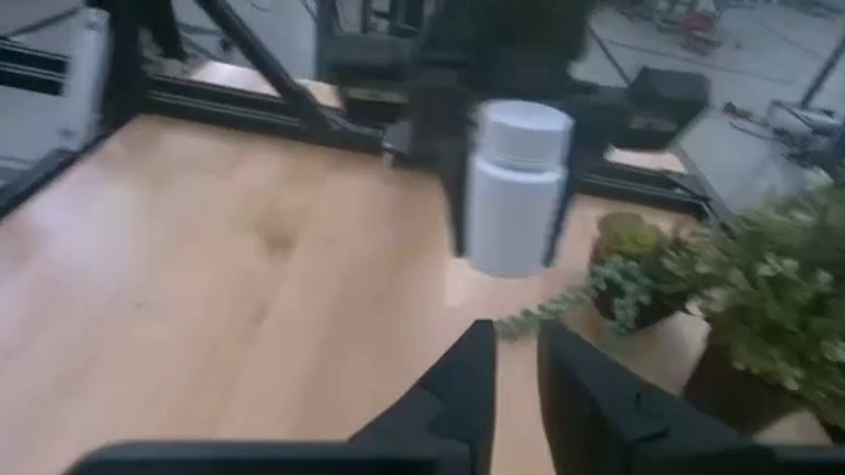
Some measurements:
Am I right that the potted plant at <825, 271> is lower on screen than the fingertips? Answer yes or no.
No.
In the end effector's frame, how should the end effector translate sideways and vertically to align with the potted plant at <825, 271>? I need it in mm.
It's 184 millimetres to the right and 37 millimetres down in the gripper's frame.
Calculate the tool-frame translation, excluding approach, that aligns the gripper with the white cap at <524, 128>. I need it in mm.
To line the gripper up with the white cap at <524, 128> in its own frame, it should move 9 millimetres to the right and 42 millimetres up.
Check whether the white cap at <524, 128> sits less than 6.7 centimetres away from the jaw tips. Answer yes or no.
no
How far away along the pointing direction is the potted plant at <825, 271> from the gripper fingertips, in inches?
6.1 inches more.
